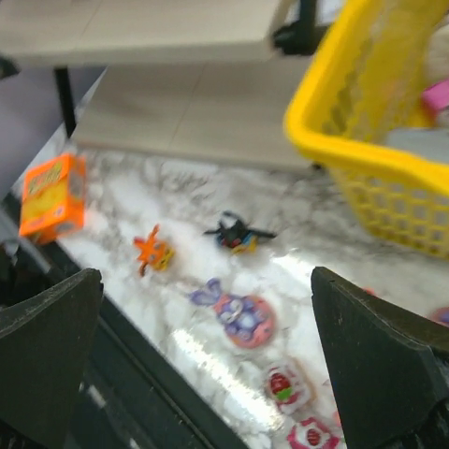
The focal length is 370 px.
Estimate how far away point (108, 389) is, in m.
0.495
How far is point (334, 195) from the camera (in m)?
0.470
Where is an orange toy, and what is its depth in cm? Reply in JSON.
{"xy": [53, 184], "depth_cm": 63.3}
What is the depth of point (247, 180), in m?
0.530
